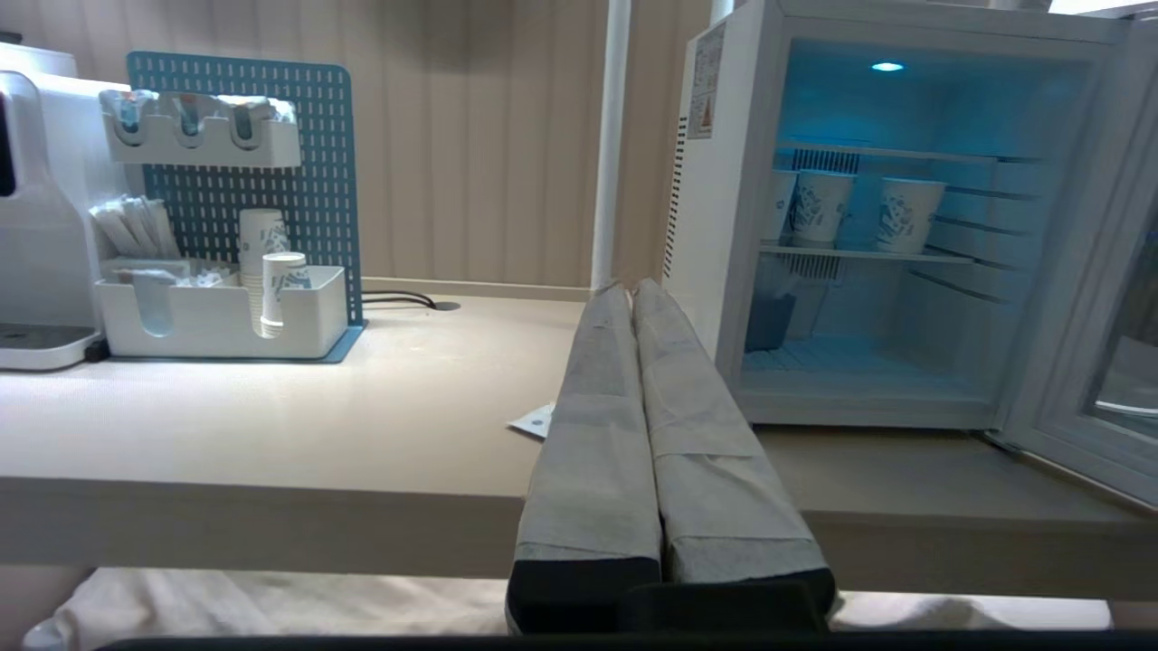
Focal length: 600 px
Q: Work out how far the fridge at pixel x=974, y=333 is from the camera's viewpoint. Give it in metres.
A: ~0.722 metres
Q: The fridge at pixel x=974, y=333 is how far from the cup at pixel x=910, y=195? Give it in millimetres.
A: ~186 millimetres
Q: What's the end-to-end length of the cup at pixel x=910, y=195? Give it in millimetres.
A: ~89 millimetres
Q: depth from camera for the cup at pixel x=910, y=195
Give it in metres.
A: ~0.713 metres
